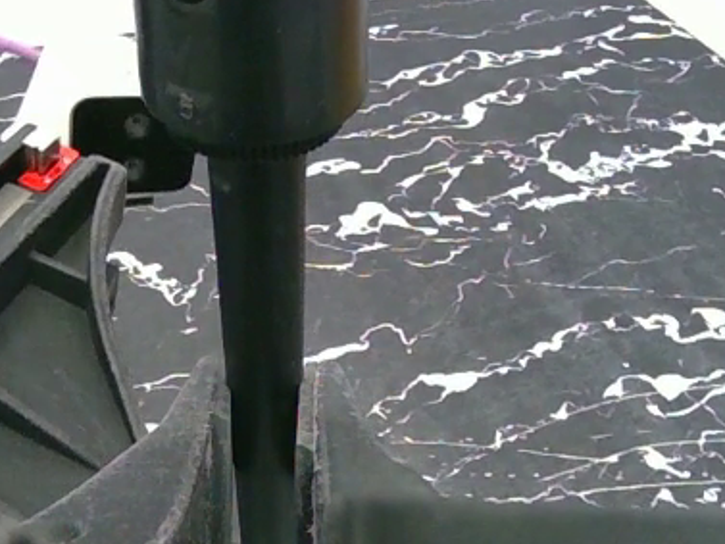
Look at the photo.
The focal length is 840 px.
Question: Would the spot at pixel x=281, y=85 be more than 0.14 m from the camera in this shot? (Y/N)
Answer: N

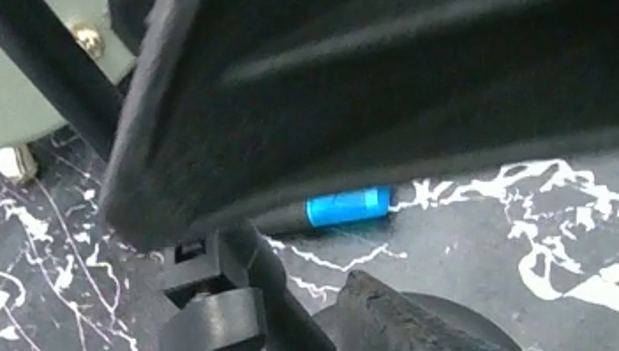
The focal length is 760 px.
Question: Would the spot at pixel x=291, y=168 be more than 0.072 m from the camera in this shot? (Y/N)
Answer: Y

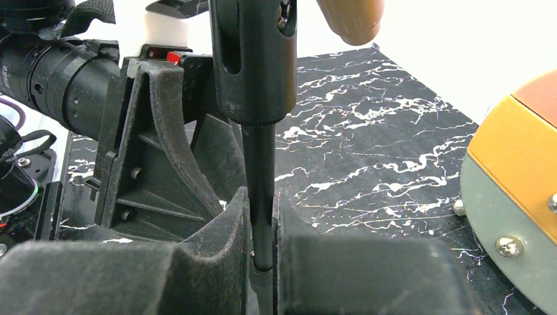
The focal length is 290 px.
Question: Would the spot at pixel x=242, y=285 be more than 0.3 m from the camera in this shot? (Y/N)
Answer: N

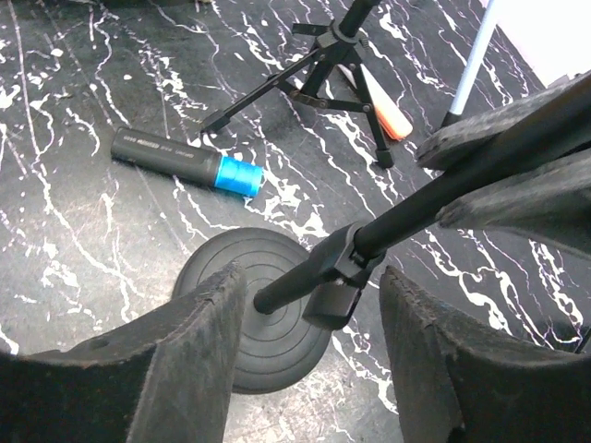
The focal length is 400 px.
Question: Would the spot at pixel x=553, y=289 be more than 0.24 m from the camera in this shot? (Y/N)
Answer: Y

